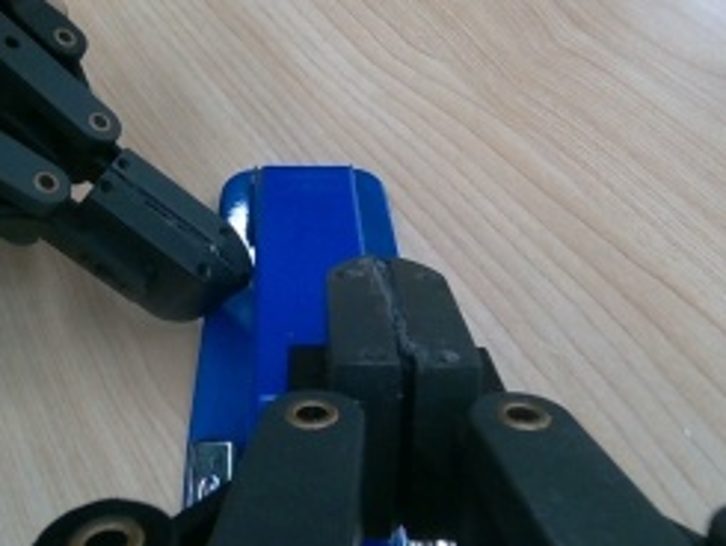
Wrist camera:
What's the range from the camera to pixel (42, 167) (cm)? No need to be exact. 13cm
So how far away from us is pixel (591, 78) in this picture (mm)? 241mm
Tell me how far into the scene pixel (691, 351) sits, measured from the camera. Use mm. 177mm
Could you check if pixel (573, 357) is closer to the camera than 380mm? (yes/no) yes
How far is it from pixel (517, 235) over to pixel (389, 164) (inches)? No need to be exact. 2in
